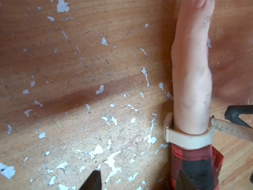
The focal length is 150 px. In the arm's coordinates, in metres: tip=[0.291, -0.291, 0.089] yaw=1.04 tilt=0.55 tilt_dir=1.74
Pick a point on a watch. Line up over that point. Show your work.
Watch: at (188, 138)
Going straight down, the gripper lands at: (109, 136)
Offset right in the picture ≈ 0.077 m
Offset up in the picture ≈ -0.002 m
Picture right, in the arm's axes = (cos(yaw), sin(yaw)) = (cos(1.04), sin(1.04)) = (0.506, 0.862)
Picture up, in the arm's axes = (-sin(yaw), cos(yaw)) = (-0.862, 0.506)
Move = offset right × picture right + offset up × picture up = 0.077 × (0.506, 0.862) + (-0.002) × (-0.862, 0.506) = (0.041, 0.065) m
New position = tip + move = (0.291, -0.291) + (0.041, 0.065) = (0.332, -0.226) m
Distance to move = √(0.041² + 0.065²) = 0.077 m
Already lined up (within 0.02 m)? 0.077 ≥ 0.02, so no
